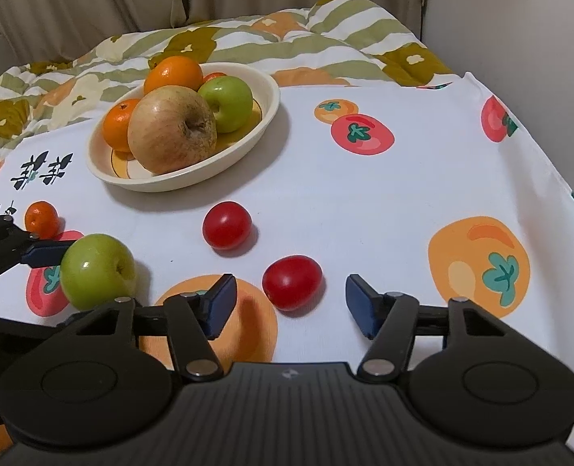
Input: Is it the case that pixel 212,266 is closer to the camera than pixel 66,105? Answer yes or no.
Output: yes
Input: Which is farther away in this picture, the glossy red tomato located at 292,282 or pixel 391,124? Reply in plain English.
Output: Pixel 391,124 is deeper.
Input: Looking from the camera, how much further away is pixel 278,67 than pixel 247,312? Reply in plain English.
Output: Approximately 484 millimetres.
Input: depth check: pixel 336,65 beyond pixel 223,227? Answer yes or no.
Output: yes
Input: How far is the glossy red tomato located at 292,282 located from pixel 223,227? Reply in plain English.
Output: Somewhere around 57 millimetres.
